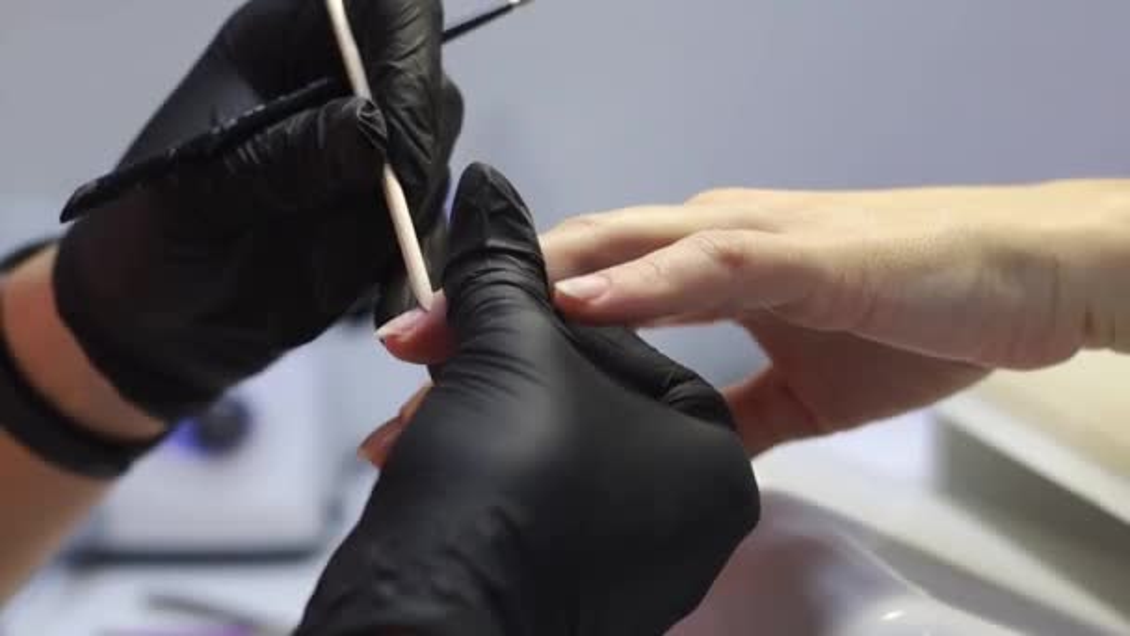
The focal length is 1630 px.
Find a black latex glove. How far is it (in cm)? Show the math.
Position in the image: (225, 251)
Edges: (88, 352), (385, 136)
Size in pixels = √((385 - 88)² + (352 - 136)²) = 367 px
Real size ≈ 12.0 cm
Depth = focal length · real size / size in pixels = 1630 · 12.0 / 367 = 53.3 cm
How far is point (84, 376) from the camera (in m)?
0.573
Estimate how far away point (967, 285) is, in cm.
47.0
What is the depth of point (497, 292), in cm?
40.3
